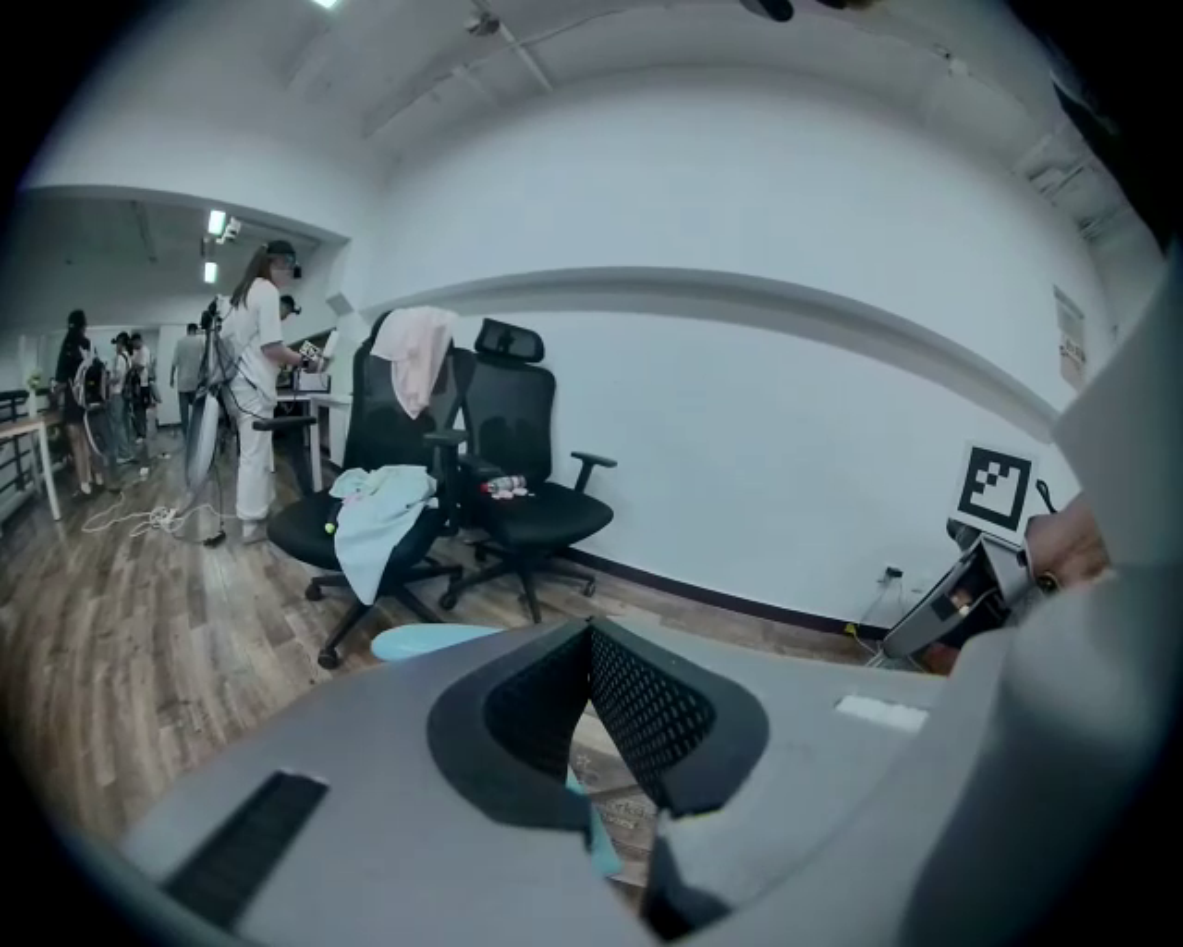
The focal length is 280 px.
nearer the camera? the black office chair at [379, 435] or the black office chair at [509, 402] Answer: the black office chair at [379, 435]
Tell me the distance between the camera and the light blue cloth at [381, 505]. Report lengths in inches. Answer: approx. 27.0 inches
